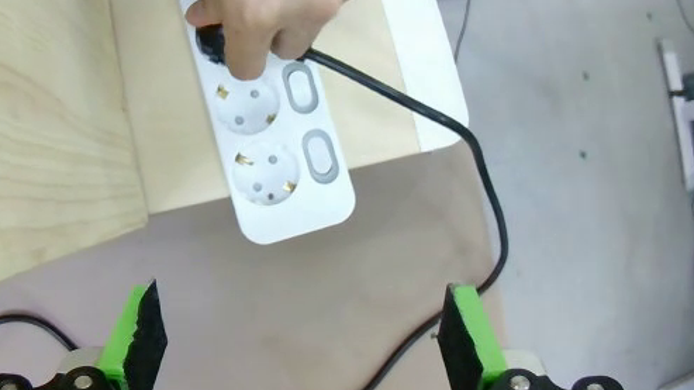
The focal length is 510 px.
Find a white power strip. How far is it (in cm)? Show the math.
Pixel: (275, 133)
Edge pixels: (216, 137), (327, 107)
Apparent size = √((327 - 216)² + (137 - 107)²) = 115 px
Actual size ≈ 6.7 cm
Distance = focal length × actual size / apparent size = 510 × 6.7 / 115 = 29.7 cm
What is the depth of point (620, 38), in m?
1.397
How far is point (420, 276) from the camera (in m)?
0.384
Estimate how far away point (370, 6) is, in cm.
34.4
